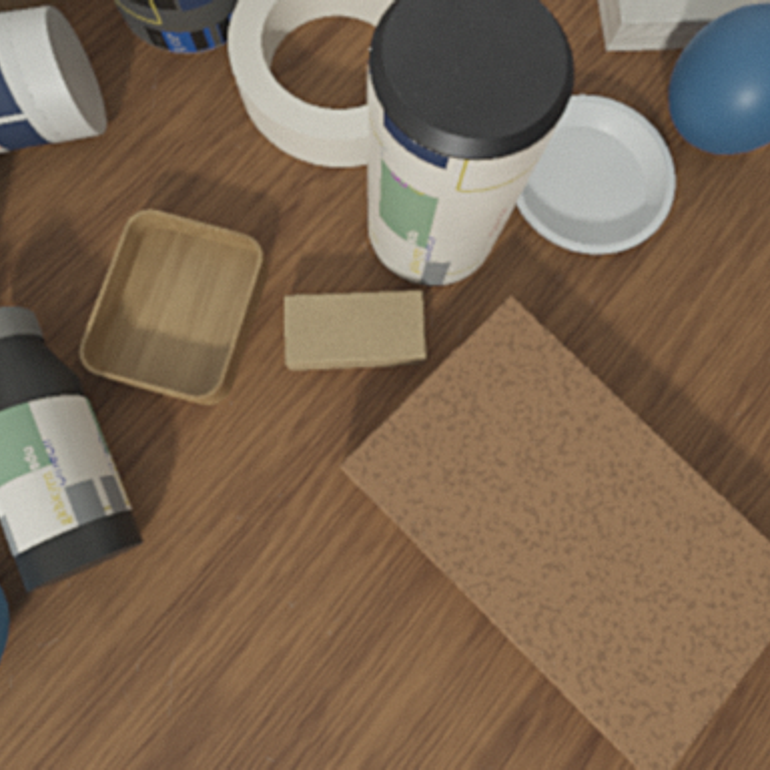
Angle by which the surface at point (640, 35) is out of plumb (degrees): 0
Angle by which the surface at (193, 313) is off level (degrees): 0
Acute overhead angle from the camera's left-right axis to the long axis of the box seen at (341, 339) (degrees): 3
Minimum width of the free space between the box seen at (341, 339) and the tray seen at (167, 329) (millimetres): 15
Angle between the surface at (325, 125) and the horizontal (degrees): 0
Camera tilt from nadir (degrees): 10
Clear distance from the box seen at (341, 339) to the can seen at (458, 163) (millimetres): 7
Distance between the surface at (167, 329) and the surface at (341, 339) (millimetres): 88
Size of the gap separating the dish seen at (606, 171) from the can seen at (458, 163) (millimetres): 9
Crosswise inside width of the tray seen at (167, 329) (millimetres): 63
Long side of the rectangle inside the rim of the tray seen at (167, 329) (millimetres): 79
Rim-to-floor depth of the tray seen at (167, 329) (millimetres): 17
